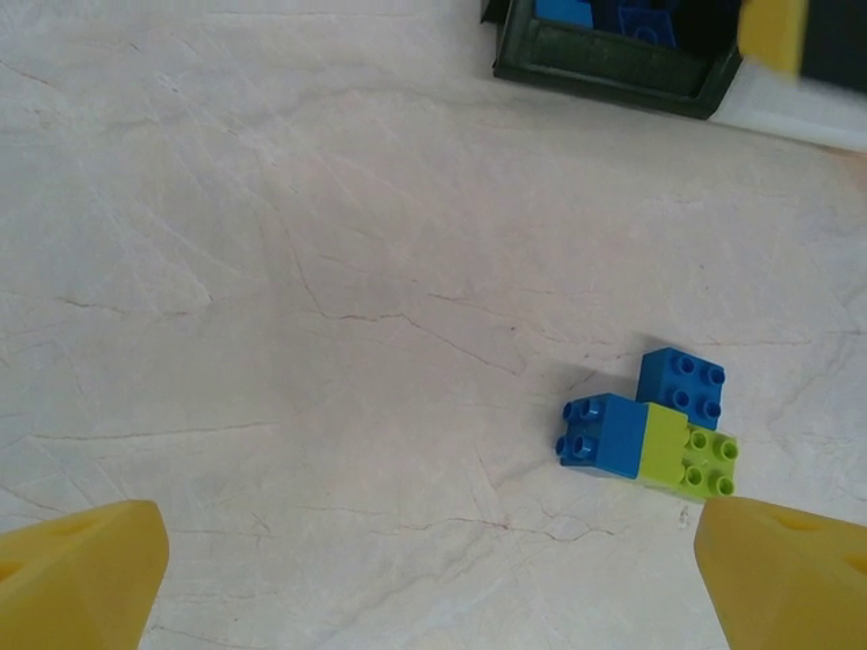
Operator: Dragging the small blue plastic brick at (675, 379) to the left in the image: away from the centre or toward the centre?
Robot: Toward the centre.
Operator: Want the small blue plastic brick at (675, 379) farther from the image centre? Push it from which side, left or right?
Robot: Left.
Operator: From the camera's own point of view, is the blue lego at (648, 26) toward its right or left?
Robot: Right.
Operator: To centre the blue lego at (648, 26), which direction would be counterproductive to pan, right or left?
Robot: Left.
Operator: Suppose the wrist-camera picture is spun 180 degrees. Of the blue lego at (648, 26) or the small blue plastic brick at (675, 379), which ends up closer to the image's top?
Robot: The small blue plastic brick.
